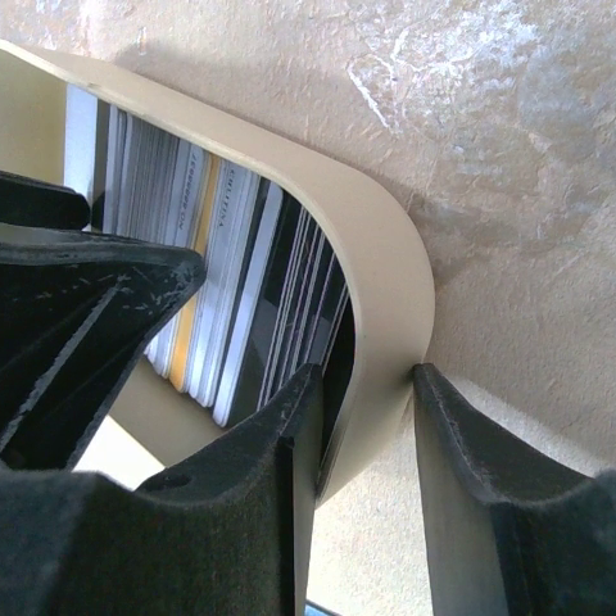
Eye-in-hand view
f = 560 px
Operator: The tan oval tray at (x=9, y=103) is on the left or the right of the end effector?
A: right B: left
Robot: B: left
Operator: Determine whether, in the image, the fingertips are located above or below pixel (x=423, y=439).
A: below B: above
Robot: B: above
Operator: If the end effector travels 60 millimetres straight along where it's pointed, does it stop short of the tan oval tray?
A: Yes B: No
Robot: A: Yes
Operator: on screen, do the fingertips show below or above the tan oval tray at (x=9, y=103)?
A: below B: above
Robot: A: below
